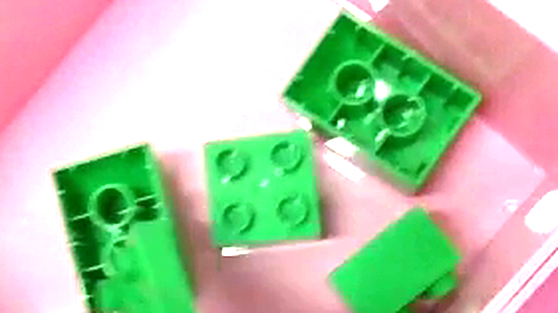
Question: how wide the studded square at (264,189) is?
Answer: 3.1 centimeters

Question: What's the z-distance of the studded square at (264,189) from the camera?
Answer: 22.6 centimeters

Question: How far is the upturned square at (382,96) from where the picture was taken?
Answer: 22.6 centimeters

